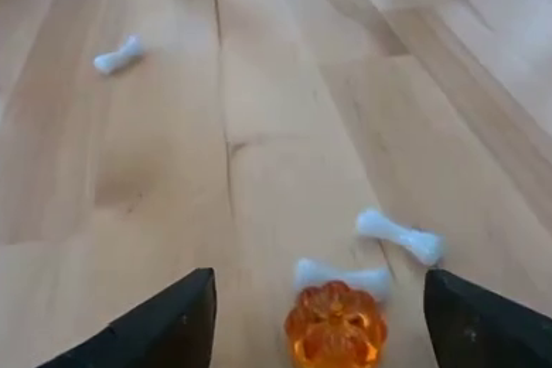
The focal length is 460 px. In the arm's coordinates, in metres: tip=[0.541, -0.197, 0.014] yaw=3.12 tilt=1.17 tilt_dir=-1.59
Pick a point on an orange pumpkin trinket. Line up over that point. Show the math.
Orange pumpkin trinket: at (336, 333)
Where the gripper would land: (321, 294)
Gap right in the picture ≈ 0.002 m
Gap up in the picture ≈ -0.010 m
Picture right, in the arm's axes = (cos(yaw), sin(yaw)) = (cos(3.12), sin(3.12)) = (-1.000, 0.022)
Picture up, in the arm's axes = (-sin(yaw), cos(yaw)) = (-0.022, -1.000)
Move = gap right · picture right + gap up · picture up = 0.002 · (-1.000, 0.022) + (-0.010) · (-0.022, -1.000) = (-0.002, 0.010) m
Goal = tip + move = (0.541, -0.197) + (-0.002, 0.010) = (0.539, -0.187) m
Distance to move = √((-0.002)² + 0.010²) = 0.010 m
Already lined up (within 0.02 m)? 0.010 < 0.02, so yes
